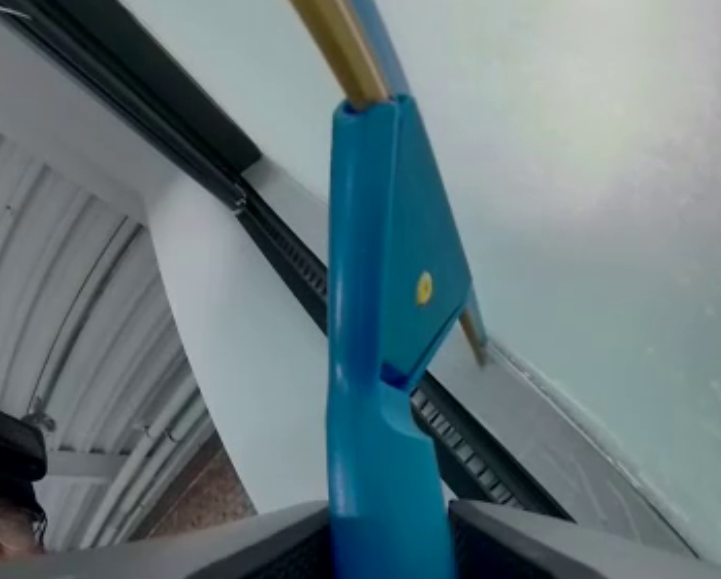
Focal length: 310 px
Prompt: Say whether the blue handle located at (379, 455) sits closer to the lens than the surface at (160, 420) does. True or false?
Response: true

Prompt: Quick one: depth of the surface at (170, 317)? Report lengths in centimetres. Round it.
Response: 171 centimetres

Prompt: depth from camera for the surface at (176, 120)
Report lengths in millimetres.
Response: 421 millimetres

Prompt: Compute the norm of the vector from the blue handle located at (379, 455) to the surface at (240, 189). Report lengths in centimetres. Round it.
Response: 52 centimetres

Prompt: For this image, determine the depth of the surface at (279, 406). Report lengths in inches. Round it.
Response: 16 inches

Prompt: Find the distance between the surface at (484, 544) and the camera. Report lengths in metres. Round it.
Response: 0.06 metres

